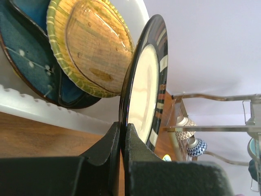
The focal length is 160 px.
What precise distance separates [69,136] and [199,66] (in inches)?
20.20

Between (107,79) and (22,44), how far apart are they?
0.411 feet

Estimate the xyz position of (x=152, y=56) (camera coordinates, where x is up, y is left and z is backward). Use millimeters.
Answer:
(58, -26, -216)

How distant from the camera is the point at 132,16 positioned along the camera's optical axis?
1.119 feet

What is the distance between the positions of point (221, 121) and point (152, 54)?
38.36 inches

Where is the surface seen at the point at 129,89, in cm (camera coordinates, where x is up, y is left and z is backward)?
(0.8, 0.3, -12.8)

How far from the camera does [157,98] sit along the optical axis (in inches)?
10.98

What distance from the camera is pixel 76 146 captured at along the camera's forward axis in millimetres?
338

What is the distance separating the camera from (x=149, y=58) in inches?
8.28

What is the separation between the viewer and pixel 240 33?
438 millimetres

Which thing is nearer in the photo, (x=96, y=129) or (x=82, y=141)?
(x=96, y=129)

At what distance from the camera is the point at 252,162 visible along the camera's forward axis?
2.217ft

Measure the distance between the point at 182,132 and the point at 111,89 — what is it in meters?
0.47

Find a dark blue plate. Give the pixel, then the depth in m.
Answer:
(28, 61), 0.204 m

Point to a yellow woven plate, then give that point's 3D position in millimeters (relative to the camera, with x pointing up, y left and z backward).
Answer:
[94, 49], at (83, 65, -262)

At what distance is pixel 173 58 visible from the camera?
57.2 centimetres

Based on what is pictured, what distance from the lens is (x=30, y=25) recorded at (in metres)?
0.19

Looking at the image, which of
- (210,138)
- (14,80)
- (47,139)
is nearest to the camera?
(14,80)

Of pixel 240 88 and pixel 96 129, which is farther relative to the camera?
pixel 240 88
